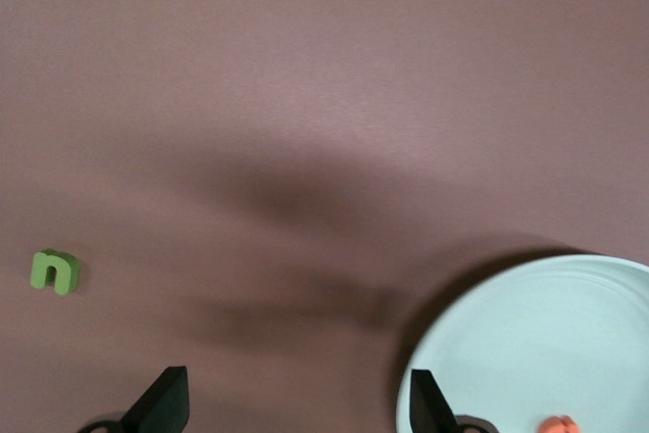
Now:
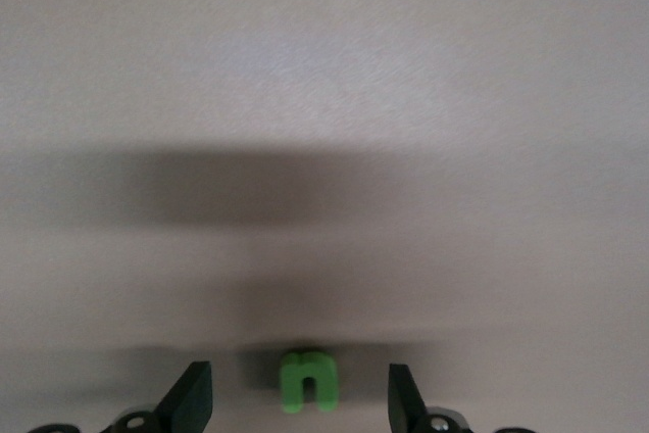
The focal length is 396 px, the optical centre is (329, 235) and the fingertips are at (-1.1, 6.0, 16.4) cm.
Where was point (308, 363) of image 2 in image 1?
[54, 255]
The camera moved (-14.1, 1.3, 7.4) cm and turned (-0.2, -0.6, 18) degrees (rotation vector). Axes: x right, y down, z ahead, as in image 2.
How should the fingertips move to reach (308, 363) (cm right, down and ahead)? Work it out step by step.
In image 1: (54, 255)
Lens distortion: small
Corrected for the turn = (54, 255) rotated by (0.2, 0.6, -18) degrees = (79, 336)
Disparity in x = 79 - 308 = -229 px
Pixels from centre = 79 - 329 = -250 px
Depth = (focal length * move right - pixels from centre * move ahead) / disparity = (396 * (-14.1) - (-250) * 7.4) / (-229) = (-5583.6 - (-1850)) / (-229) = -3733.6 / (-229) = 16.3 cm
Right of the camera = (x - centre x) * depth / focal length = (308 - 329) * 16.3 / 396 = -0.9 cm
Down from the camera = (y - centre y) * depth / focal length = (363 - 235) * 16.3 / 396 = 5.3 cm
From the fingertips = (right, down, depth) - fingertips = (-0.9, 5.3, 16.3) - (-1.1, 6.0, 16.4) = (0.2, -0.7, -0.1) cm
Between the fingers? yes
